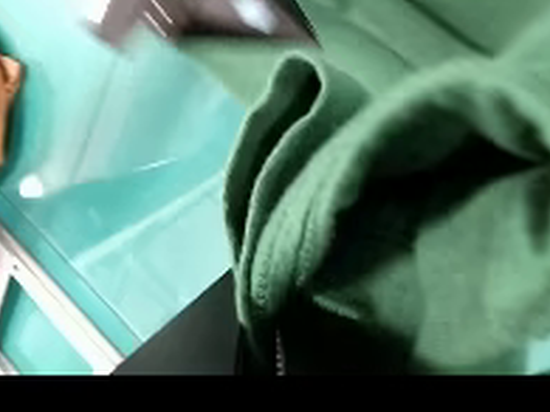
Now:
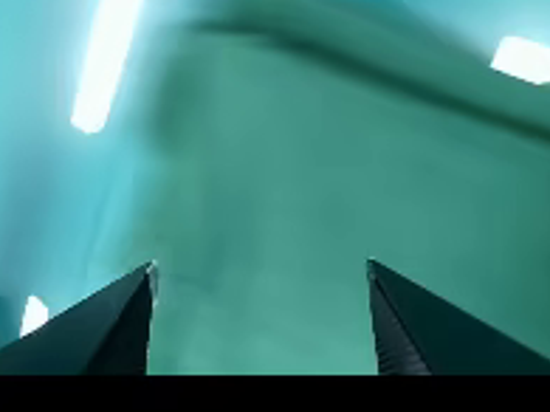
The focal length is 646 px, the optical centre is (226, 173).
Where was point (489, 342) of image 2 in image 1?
on the gripper
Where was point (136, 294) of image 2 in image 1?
on the gripper
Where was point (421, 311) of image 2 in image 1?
on the gripper
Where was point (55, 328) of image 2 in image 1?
on the gripper
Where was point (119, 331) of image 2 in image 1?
on the gripper
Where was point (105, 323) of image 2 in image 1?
on the gripper
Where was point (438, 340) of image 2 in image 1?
on the gripper
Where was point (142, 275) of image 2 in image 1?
on the gripper
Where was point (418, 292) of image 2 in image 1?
on the gripper
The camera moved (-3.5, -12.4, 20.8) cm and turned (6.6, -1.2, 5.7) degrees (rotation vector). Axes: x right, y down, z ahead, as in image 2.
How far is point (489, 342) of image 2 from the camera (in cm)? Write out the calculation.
Same point in image 1: it moves with the camera, so can't triangulate
Depth ≈ 11.6 cm
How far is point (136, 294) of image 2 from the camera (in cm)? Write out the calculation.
Same point in image 1: it moves with the camera, so can't triangulate
Depth ≈ 14.7 cm
